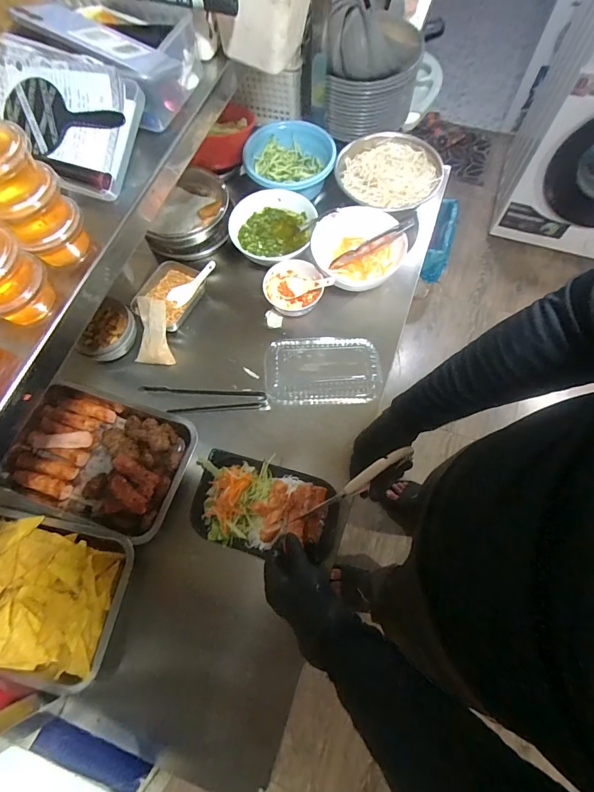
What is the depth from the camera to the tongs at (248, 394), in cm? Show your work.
Edge pixels: (141, 390), (267, 397)
Actual span parallel to the image plane: about 22.6 cm
Span in pixels = sqrt((267 - 141)^2 + (397 - 390)^2) = 126 px
Focal length: about 390 px
Depth = focal length * actual span / span in pixels = 390 * 22.6 / 126 = 70.0 cm
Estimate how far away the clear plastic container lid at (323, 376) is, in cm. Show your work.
Edge pixels: (264, 373), (381, 369)
Actual span parallel to the image plane: about 21.4 cm
Span in pixels = sqrt((381 - 264)^2 + (373 - 369)^2) = 117 px
Depth = focal length * actual span / span in pixels = 390 * 21.4 / 117 = 71.3 cm
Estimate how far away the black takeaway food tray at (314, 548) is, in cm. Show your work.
Edge pixels: (195, 491), (342, 533)
Actual span parallel to the image plane: about 23.7 cm
Span in pixels = sqrt((342 - 195)^2 + (533 - 491)^2) = 153 px
Depth = focal length * actual span / span in pixels = 390 * 23.7 / 153 = 60.4 cm
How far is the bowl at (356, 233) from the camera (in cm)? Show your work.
Edge pixels: (309, 248), (408, 248)
Actual span parallel to the image plane: about 19.0 cm
Span in pixels = 408 - 309 = 99 px
Depth = focal length * actual span / span in pixels = 390 * 19.0 / 99 = 74.8 cm
